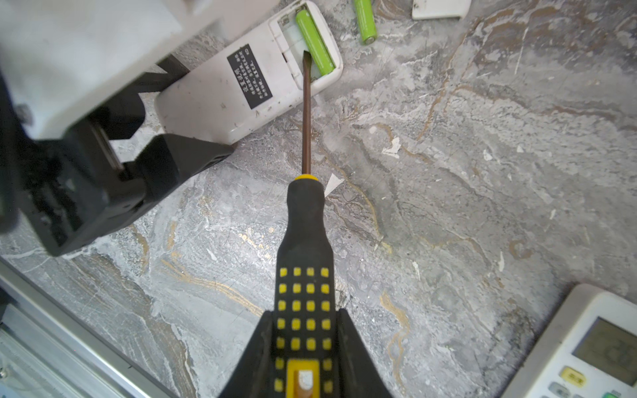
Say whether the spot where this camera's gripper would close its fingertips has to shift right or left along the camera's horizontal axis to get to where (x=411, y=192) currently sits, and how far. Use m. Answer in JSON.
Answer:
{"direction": "right", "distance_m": 0.078}

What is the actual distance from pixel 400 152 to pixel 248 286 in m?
0.151

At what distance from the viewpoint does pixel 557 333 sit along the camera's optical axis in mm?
141

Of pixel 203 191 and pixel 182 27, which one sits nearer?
pixel 182 27

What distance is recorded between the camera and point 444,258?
15.7 cm

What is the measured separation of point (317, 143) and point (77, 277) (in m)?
0.248

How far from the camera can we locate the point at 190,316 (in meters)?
0.191

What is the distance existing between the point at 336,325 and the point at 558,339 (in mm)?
168

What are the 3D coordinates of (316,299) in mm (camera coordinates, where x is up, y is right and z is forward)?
(-33, 5, 75)

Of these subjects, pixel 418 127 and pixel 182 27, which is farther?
pixel 418 127

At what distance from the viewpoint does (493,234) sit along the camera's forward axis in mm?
151

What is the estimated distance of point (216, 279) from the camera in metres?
0.185

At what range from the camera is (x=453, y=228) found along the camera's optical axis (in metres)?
0.155

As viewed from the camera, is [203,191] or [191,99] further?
[203,191]

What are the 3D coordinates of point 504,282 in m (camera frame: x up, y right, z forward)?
(-0.056, 0.138, 0.153)

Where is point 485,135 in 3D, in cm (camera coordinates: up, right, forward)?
(3.7, 12.2, 14.8)

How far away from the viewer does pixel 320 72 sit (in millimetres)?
150

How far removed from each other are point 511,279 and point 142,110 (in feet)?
0.771

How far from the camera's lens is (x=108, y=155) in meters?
0.079

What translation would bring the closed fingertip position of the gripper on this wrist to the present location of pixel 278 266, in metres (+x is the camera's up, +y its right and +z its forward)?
(0.026, -0.008, -0.012)

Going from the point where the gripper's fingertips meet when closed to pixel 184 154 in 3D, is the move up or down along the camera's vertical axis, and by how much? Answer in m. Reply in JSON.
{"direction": "up", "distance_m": 0.068}

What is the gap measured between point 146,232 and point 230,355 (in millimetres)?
121

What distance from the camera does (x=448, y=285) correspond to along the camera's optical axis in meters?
0.158

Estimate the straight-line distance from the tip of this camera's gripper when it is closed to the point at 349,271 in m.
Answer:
0.082

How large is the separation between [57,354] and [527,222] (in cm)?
41.4
